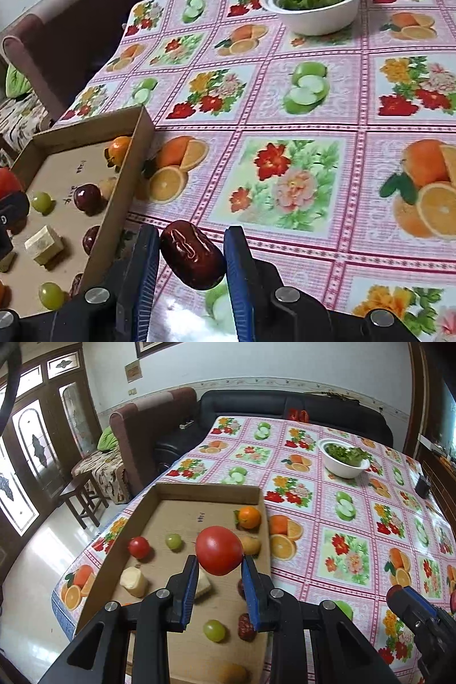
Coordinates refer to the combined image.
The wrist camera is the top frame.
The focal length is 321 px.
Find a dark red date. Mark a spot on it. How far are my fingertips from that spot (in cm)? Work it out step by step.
Where the fingertips would meet: at (191, 241), depth ≈ 12.9 cm
Dark red date: at (192, 261), depth ≈ 11.6 cm
Ahead = object depth − fingertip depth = 11.6 − 12.9 = -1.3 cm
Right of the fingertips ≈ 0.0 cm
Down from the fingertips ≈ 0.4 cm
Straight-line distance = √(ahead² + right² + down²) = √((-1.3)² + 0.0² + 0.4²) = 1.4 cm
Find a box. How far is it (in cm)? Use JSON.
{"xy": [129, 169], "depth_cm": 30.7}
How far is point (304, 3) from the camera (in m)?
0.356
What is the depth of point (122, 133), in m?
0.395
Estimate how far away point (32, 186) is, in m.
0.410
